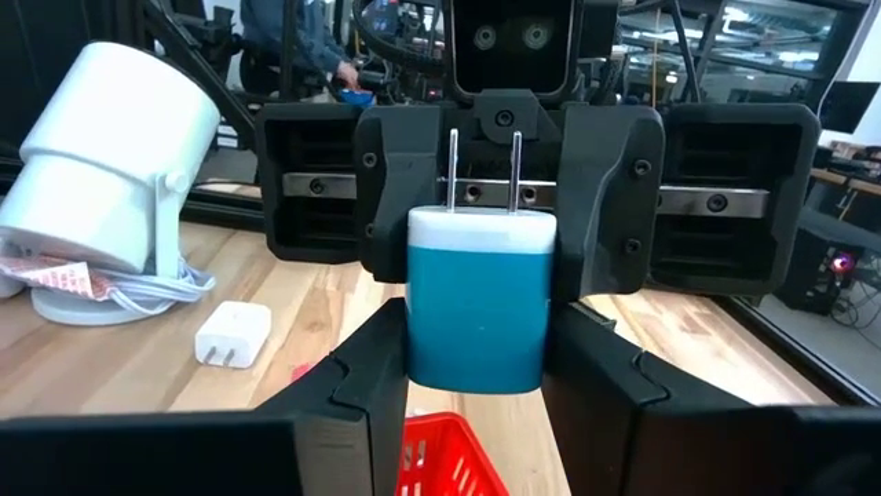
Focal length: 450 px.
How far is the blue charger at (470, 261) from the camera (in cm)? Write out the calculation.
Physical span ~ 2.8 cm
Edge pixels: (408, 259), (551, 265)
Apparent span = sqrt((551 - 408)**2 + (265 - 259)**2) = 143 px
Distance = focal length * physical span / apparent span = 450 * 2.8 / 143 = 8.8 cm
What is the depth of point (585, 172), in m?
0.12
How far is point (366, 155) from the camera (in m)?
0.14
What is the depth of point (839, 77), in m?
3.60
